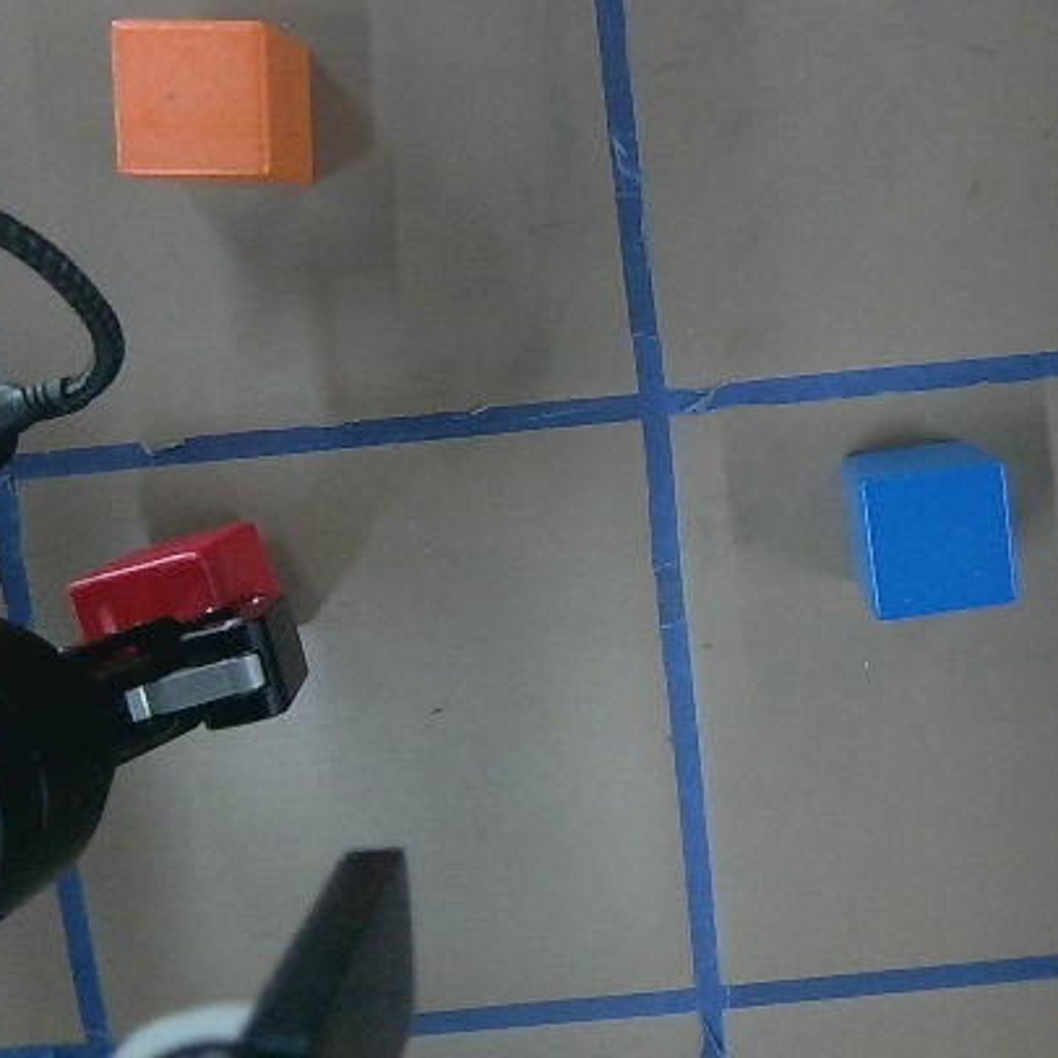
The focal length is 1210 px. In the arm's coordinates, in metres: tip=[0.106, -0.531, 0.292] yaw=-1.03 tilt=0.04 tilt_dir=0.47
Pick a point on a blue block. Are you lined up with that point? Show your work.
Blue block: at (931, 551)
Spot straight below the gripper: (713, 528)
Error right in the picture ≈ 0.071 m
Error up in the picture ≈ -0.002 m
Picture right, in the arm's axes = (cos(yaw), sin(yaw)) = (cos(-1.03), sin(-1.03)) = (0.515, -0.857)
Picture up, in the arm's axes = (-sin(yaw), cos(yaw)) = (0.857, 0.515)
Move = error right × picture right + error up × picture up = 0.071 × (0.515, -0.857) + (-0.002) × (0.857, 0.515) = (0.035, -0.062) m
Goal = tip + move = (0.106, -0.531) + (0.035, -0.062) = (0.141, -0.593) m
Length of the move = √(0.035² + (-0.062)²) = 0.071 m
Lined up (within 0.02 m)? 0.071 ≥ 0.02, so no
